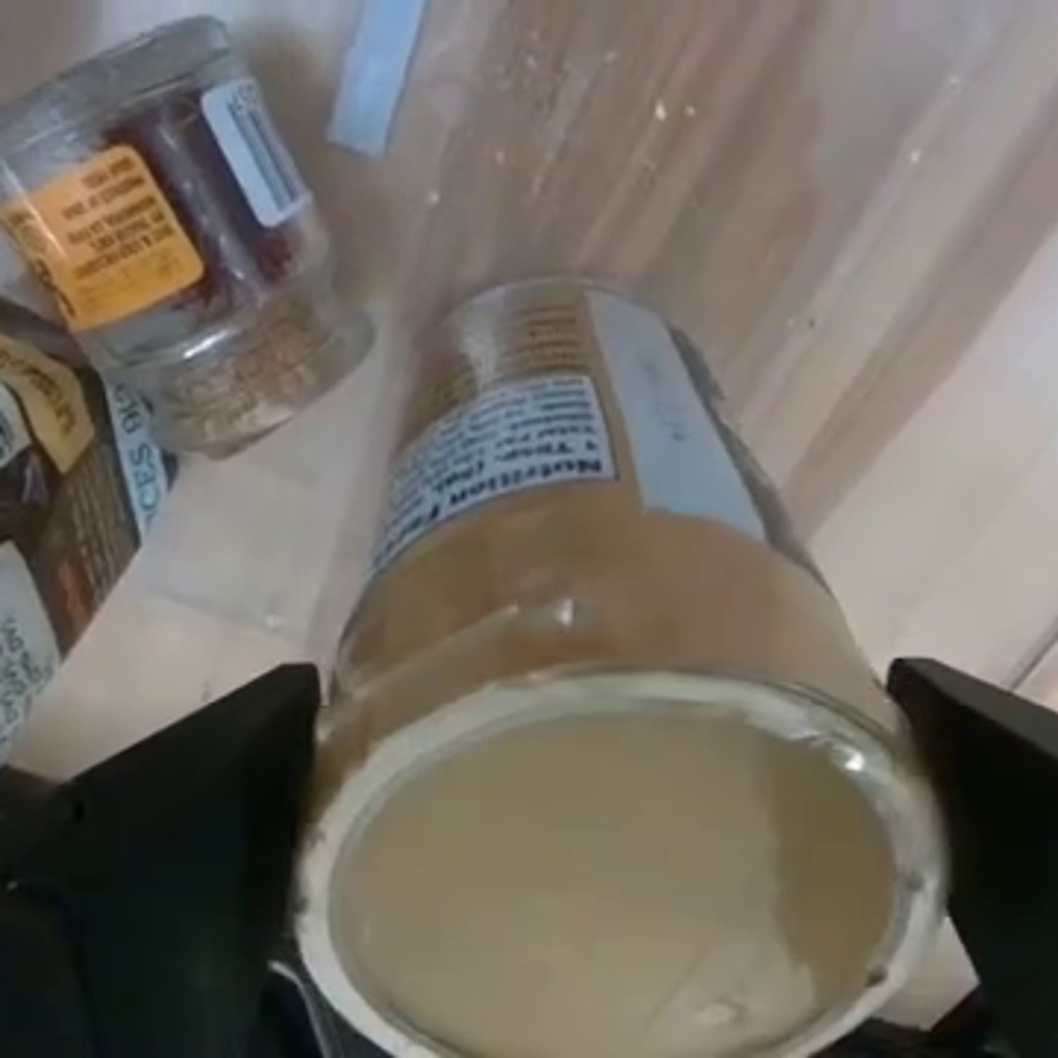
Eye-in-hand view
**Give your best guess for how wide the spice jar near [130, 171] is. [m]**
~0.037 m

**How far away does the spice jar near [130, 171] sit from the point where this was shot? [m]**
~0.120 m

